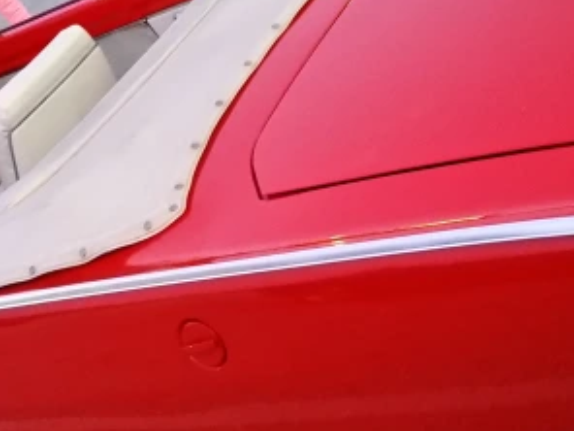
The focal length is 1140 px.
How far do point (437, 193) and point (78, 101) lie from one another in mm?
1498

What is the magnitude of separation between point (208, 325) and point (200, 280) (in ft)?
0.29

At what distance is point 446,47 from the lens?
2.07 metres

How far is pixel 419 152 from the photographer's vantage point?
73.1 inches

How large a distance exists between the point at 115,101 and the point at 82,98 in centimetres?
44

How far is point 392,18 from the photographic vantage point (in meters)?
2.27

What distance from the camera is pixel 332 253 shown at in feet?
5.97

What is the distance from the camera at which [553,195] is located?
66.1 inches

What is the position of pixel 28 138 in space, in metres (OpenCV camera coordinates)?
(-0.66, -0.20, 2.89)

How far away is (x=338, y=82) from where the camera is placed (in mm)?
2140

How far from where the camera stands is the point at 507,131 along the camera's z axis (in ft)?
5.91

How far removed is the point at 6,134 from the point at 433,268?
1.48m

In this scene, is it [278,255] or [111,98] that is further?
[111,98]

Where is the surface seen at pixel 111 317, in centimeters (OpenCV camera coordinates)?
(-32, 18, 208)

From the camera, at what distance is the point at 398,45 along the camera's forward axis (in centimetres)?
216

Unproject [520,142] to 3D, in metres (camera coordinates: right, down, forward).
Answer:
(0.36, -0.11, 1.77)

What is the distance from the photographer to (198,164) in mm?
2157

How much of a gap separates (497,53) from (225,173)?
1.73 ft

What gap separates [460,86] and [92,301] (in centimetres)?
77
